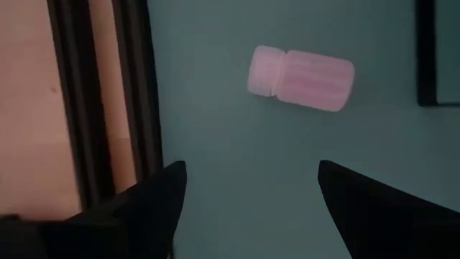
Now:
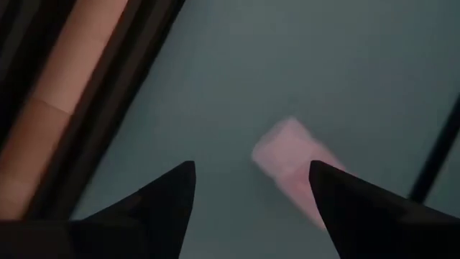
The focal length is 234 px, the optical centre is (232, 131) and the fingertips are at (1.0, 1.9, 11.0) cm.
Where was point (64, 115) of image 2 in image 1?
[127, 140]
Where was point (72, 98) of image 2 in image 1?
[125, 127]
